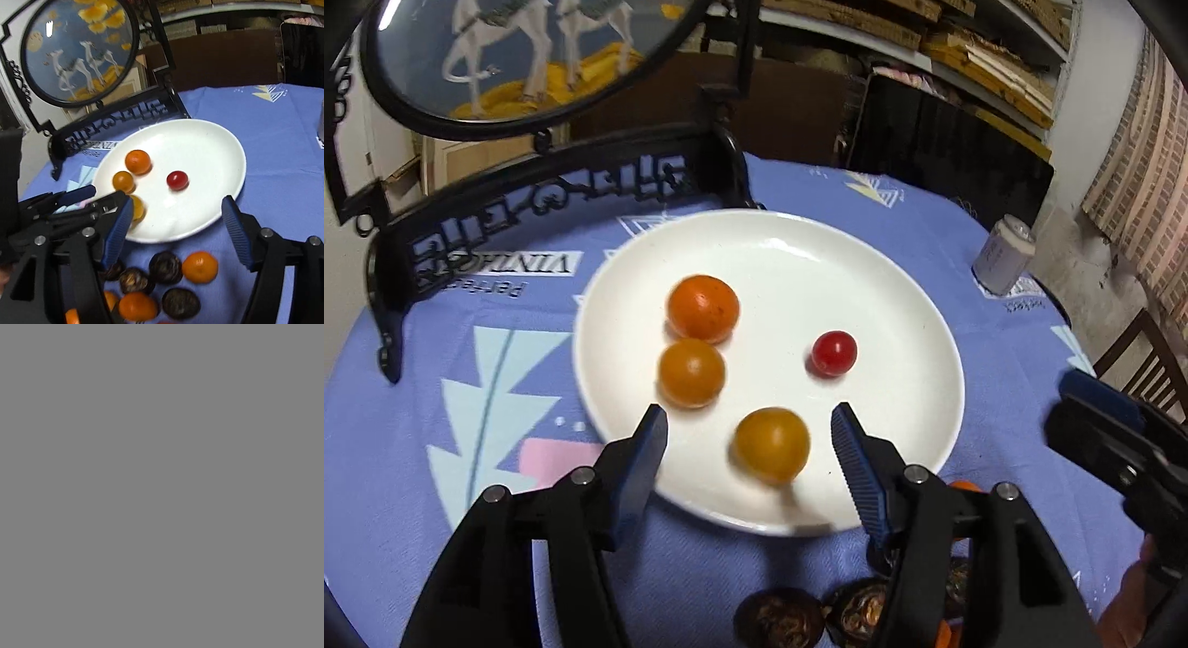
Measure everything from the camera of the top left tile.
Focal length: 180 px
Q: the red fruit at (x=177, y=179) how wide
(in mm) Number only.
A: 31
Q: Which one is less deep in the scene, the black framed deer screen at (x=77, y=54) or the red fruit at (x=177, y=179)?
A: red fruit
